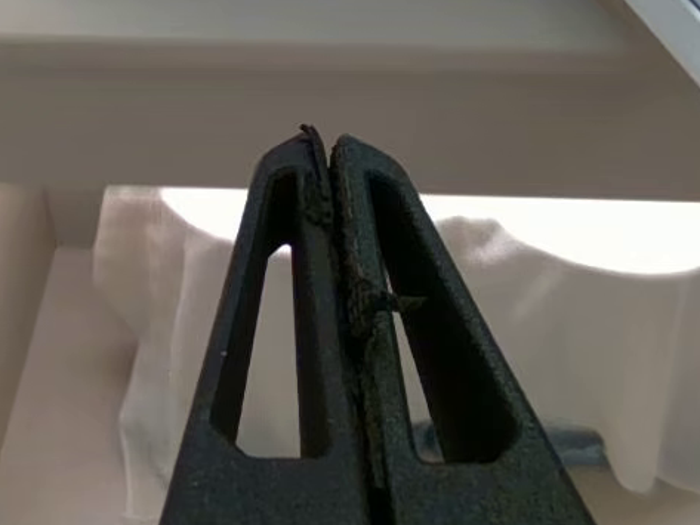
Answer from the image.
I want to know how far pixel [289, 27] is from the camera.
about 0.461 meters

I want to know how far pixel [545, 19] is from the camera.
about 0.480 meters

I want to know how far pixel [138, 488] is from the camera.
about 0.833 meters

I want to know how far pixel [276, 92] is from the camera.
about 0.471 meters

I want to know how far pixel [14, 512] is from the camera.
about 0.810 meters

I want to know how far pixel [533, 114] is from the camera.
about 0.489 meters

